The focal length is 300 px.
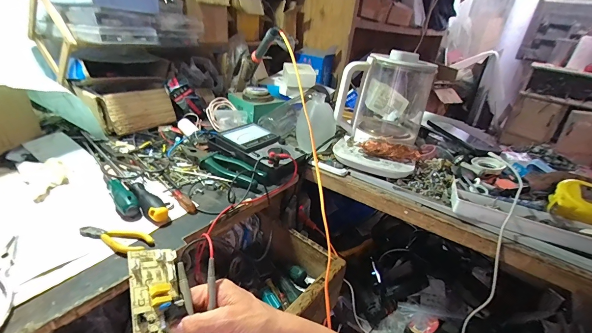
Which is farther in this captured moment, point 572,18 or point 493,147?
point 572,18

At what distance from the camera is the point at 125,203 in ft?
1.48

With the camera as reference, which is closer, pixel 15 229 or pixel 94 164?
pixel 15 229

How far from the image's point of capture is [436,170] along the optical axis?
0.59m

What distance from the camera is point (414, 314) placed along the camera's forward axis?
730 millimetres

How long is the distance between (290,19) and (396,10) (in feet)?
1.60

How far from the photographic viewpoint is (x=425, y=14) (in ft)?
4.90

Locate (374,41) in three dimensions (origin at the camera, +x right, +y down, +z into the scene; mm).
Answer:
(391, -620, 1498)

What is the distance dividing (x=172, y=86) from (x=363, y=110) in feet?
1.57

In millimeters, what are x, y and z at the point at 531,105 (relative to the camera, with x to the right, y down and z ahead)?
(1729, -448, 2213)

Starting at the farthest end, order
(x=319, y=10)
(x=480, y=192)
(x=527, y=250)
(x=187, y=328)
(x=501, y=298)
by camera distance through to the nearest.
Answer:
(x=319, y=10), (x=501, y=298), (x=480, y=192), (x=527, y=250), (x=187, y=328)

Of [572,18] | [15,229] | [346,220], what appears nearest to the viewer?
[15,229]

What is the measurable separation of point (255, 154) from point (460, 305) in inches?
23.44

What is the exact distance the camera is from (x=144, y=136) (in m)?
0.64

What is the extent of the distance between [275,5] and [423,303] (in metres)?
1.06

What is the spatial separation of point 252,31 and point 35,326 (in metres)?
0.88

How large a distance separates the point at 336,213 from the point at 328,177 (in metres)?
0.35

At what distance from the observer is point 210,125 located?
0.72 metres

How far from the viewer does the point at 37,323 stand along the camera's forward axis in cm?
30.8

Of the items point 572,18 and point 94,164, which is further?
point 572,18

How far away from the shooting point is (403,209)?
21.55 inches

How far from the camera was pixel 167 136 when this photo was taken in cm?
67.1

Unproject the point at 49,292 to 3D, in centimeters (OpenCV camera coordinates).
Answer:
(-28.0, 14.3, 34.3)
